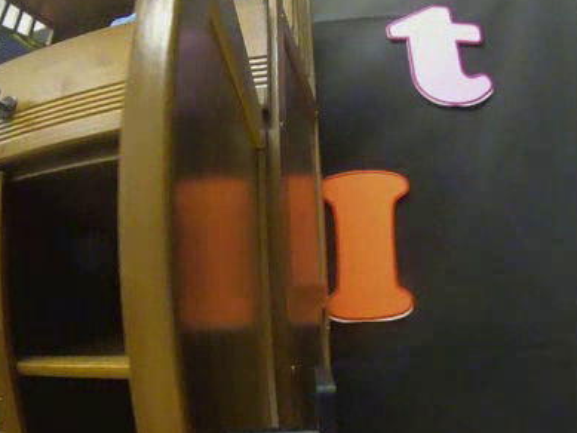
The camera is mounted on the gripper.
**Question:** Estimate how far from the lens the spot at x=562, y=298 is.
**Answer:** In camera coordinates, the spot at x=562, y=298 has a depth of 73.2 cm.

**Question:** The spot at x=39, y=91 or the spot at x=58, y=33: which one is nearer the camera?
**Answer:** Checking the spot at x=39, y=91 against the spot at x=58, y=33, the one with less depth is the spot at x=39, y=91.

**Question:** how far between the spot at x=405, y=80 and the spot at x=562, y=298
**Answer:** The vector from the spot at x=405, y=80 to the spot at x=562, y=298 has a length of 54.1 cm.

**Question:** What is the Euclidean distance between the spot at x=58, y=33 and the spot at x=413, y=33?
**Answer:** The segment joining the spot at x=58, y=33 and the spot at x=413, y=33 has a length of 72.6 cm.

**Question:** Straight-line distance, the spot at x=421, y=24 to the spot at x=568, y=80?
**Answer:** distance from the spot at x=421, y=24 to the spot at x=568, y=80 is roughly 31.7 cm

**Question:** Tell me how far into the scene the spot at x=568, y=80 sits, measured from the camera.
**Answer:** Seen from the camera, the spot at x=568, y=80 lies at a depth of 80.6 cm.

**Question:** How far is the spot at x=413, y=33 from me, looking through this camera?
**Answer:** The depth at the spot at x=413, y=33 is 88.4 cm.

